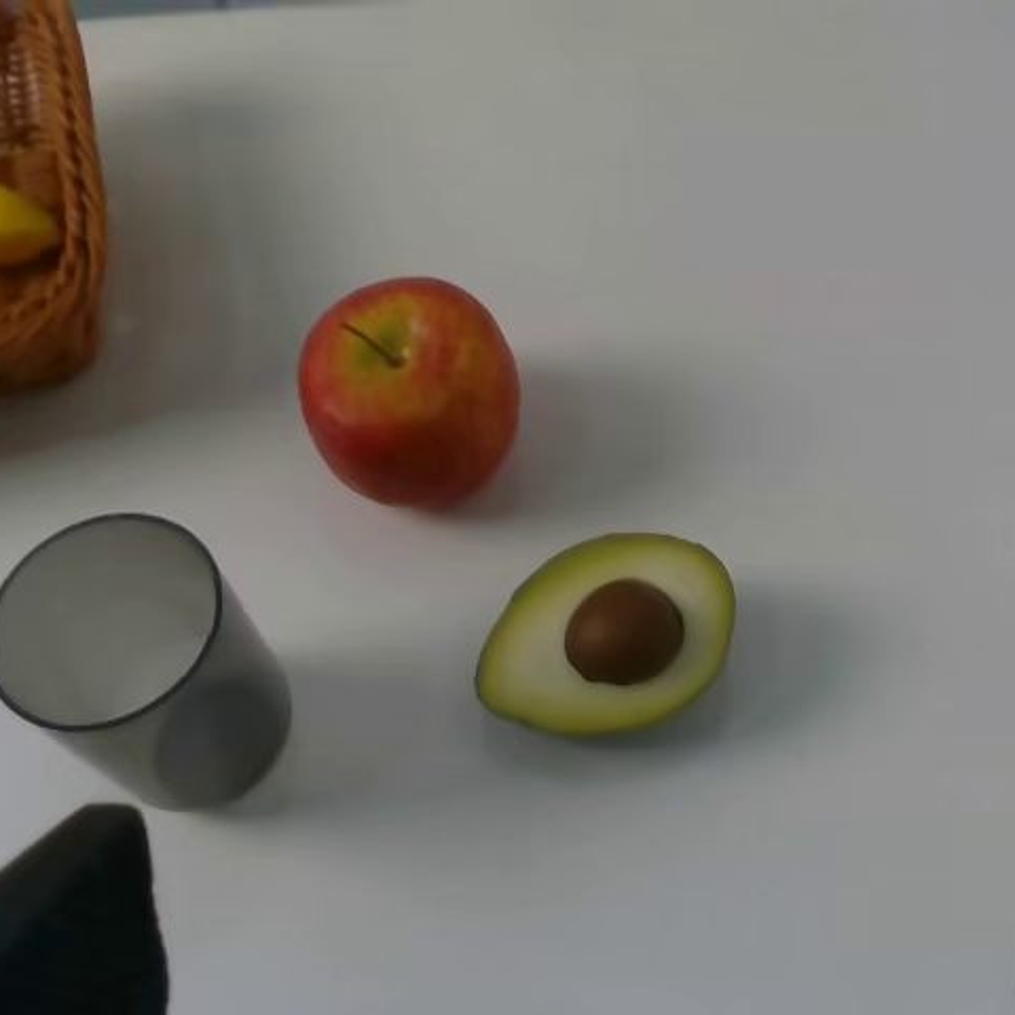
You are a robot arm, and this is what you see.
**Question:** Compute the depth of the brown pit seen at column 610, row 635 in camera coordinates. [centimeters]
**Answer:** 42 cm

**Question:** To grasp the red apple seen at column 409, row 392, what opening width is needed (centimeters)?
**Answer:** 8 cm

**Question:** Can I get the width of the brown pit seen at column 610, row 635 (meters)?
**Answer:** 0.04 m

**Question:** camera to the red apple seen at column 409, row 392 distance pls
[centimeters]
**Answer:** 45 cm

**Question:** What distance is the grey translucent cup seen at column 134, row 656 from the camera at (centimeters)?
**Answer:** 44 cm

